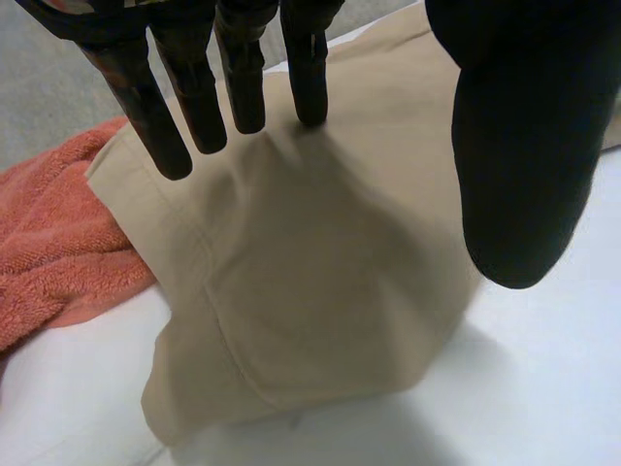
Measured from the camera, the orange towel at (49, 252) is 22.3cm away.
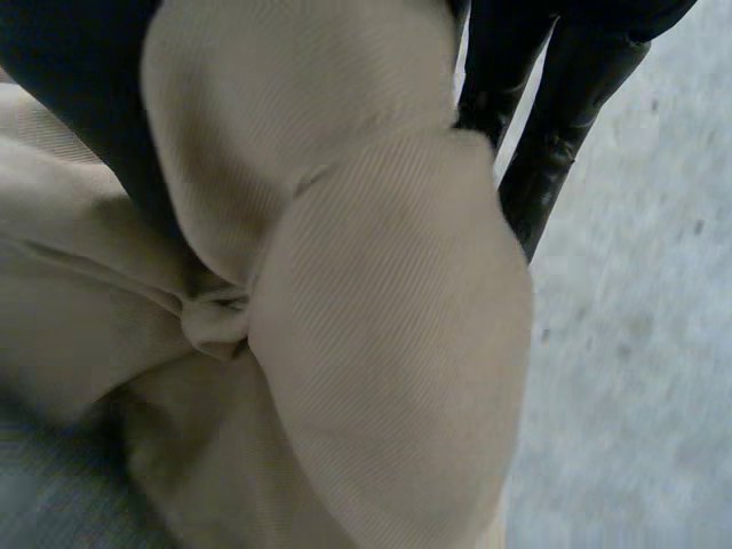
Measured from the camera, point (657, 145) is 46.1cm away.
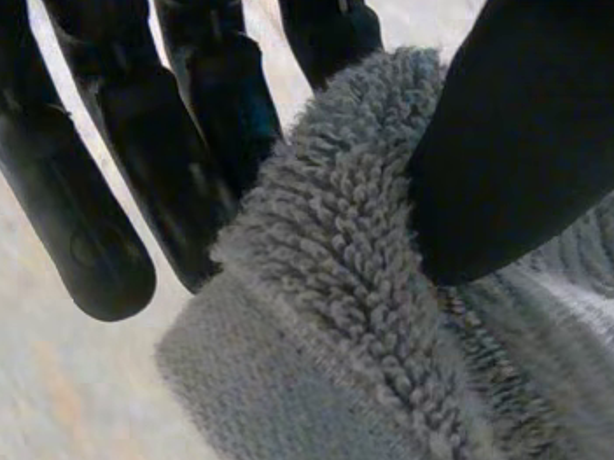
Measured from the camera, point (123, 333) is 58.4cm away.
